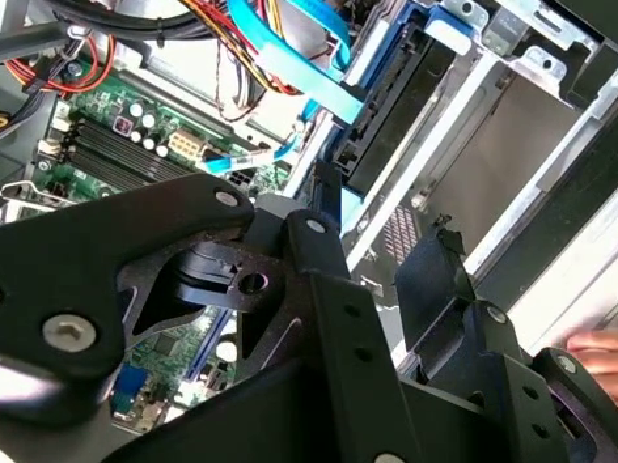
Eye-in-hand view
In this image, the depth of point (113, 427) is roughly 6.8 cm.
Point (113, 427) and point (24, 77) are 29.7 cm apart.
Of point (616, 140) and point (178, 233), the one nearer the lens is point (178, 233).
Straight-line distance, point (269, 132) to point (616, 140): 22.9 cm.
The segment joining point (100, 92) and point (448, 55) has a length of 24.3 cm.
